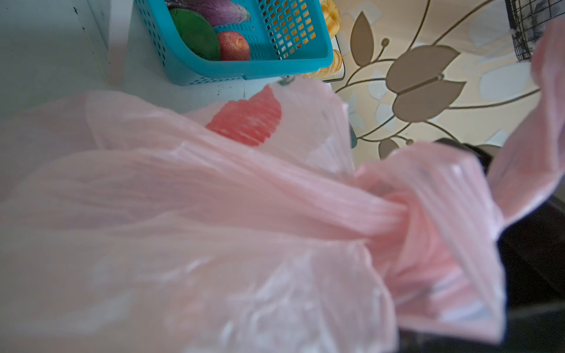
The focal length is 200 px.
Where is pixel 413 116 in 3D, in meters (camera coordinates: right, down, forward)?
(0.318, -0.136, 0.476)

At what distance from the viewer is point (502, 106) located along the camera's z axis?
37.7 cm

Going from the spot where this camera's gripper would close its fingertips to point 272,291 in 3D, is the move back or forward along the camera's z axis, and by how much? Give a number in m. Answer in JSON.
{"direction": "back", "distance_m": 0.017}

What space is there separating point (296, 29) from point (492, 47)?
0.365 metres

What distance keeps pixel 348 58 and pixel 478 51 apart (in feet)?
0.852

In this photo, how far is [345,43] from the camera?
20.58 inches

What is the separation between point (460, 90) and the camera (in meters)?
0.408

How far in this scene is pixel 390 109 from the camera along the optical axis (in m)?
0.503

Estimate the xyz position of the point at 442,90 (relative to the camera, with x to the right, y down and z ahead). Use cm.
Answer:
(34.8, -17.5, 42.6)

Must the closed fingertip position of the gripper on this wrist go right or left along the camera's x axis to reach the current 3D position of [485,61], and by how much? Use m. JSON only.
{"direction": "right", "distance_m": 0.387}

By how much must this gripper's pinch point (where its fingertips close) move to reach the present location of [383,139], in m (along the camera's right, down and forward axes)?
(0.277, -0.145, 0.440)

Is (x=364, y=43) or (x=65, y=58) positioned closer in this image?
(x=65, y=58)

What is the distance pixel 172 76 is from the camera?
8.90 inches

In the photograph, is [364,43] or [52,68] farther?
[364,43]

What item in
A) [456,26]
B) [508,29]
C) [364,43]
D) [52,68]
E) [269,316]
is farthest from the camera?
[364,43]

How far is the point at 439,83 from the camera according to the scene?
1.397 ft

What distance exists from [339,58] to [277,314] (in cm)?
54.2

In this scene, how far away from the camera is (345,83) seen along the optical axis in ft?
1.820

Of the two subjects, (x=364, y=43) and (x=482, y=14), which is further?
(x=364, y=43)

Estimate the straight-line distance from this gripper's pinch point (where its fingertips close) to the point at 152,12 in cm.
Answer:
19.4

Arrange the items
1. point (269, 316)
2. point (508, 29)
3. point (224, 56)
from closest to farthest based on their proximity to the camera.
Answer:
point (269, 316), point (224, 56), point (508, 29)

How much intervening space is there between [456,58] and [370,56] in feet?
0.572

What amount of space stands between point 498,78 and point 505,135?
10.2cm

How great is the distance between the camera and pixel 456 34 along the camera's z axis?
38.8 cm

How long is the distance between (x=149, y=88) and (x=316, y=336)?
27.2 centimetres

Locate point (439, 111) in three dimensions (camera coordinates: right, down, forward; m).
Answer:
(0.353, -0.137, 0.441)

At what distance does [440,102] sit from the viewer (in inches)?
17.13
